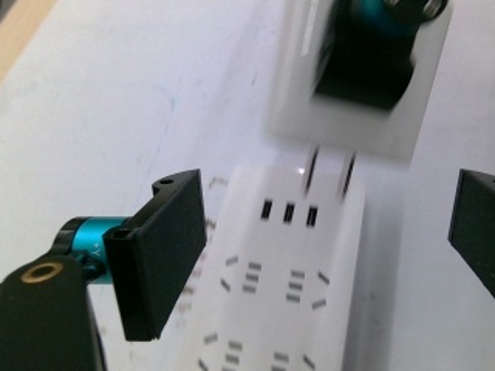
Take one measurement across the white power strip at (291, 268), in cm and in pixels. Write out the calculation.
Physical size ≈ 7.9 cm
Edge pixels: (217, 257), (353, 278)
Apparent size = √((353 - 217)² + (278 - 257)²) = 138 px
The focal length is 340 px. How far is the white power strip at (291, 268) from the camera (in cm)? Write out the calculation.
Distance = focal length × physical size / apparent size = 340 × 7.9 / 138 = 19.5 cm
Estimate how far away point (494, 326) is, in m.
0.185
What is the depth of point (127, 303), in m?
0.072
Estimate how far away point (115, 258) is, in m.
0.069
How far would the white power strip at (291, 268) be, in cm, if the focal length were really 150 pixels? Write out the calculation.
Distance = focal length × physical size / apparent size = 150 × 7.9 / 138 = 8.6 cm
